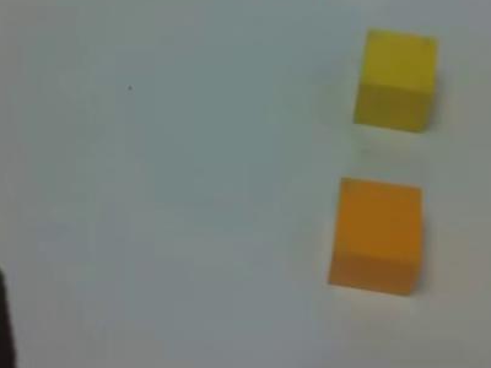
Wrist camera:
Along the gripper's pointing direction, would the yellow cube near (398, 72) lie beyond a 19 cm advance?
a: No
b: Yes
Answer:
b
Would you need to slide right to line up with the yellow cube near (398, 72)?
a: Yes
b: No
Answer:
a
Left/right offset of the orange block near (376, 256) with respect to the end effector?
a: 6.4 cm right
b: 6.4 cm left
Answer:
a
